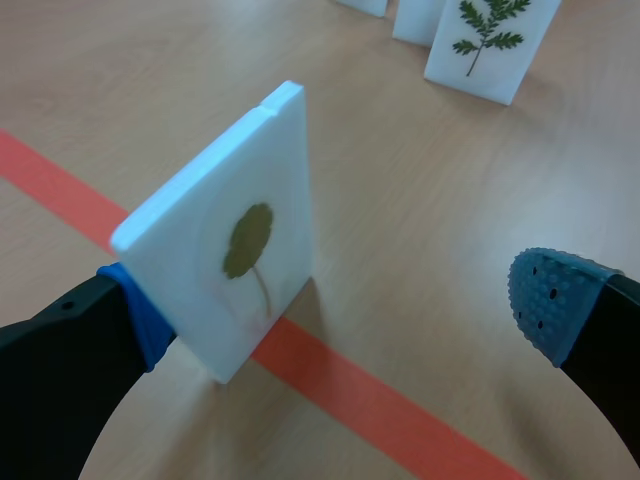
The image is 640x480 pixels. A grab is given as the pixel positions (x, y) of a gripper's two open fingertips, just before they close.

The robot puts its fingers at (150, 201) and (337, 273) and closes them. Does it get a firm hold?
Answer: Yes

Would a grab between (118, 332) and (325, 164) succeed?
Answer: Yes

